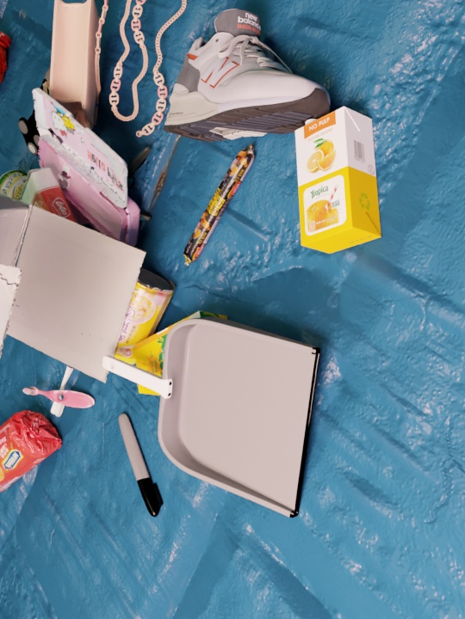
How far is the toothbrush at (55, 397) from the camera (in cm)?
106.6
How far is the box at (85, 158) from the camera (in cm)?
99.8
